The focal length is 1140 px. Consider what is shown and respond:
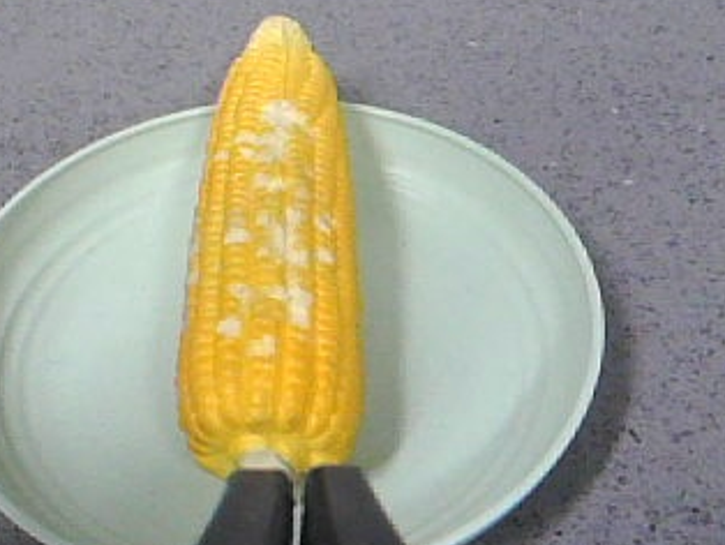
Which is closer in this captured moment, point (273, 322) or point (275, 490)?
point (275, 490)

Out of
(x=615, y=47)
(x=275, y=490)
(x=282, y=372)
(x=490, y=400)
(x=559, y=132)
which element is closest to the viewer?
(x=275, y=490)

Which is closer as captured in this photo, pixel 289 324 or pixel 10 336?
pixel 289 324

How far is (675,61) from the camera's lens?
438mm

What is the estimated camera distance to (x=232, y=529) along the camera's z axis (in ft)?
0.33

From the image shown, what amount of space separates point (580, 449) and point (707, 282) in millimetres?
77

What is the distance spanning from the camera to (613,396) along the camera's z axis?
1.066ft

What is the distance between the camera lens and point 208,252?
308mm

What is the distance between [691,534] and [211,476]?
12.3cm

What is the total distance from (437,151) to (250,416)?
0.440ft

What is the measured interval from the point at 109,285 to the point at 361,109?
106mm

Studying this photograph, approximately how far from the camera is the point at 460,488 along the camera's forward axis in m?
0.29

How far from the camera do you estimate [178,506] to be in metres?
0.29

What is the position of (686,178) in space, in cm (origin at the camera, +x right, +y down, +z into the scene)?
(10.8, -3.1, 39.0)

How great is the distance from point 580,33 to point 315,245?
0.648ft

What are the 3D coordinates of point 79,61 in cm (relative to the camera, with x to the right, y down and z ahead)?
(-11.3, -8.4, 44.9)

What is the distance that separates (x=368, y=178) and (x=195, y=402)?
0.12 meters

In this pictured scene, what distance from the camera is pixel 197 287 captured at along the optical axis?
30.6 centimetres

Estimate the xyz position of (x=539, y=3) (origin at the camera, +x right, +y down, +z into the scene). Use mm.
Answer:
(72, -110, 469)

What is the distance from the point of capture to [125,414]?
31.8 cm

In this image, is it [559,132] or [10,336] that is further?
[559,132]

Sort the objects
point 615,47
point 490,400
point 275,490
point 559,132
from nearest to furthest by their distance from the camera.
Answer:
point 275,490 → point 490,400 → point 559,132 → point 615,47

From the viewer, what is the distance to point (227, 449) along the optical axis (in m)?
0.29
